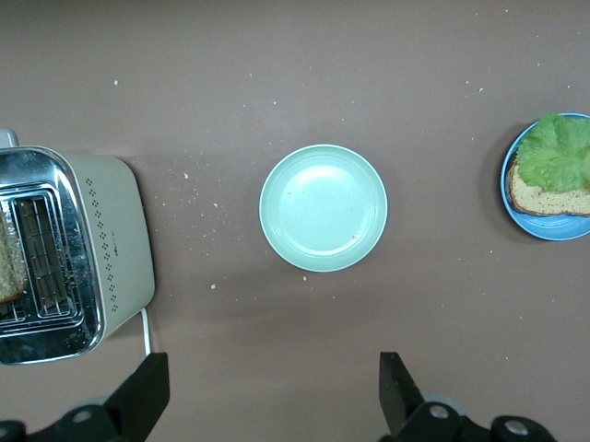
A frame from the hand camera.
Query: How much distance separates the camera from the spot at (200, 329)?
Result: 60.0 cm.
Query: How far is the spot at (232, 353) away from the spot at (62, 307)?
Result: 28.4 cm.
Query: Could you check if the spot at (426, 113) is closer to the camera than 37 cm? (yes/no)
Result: No.
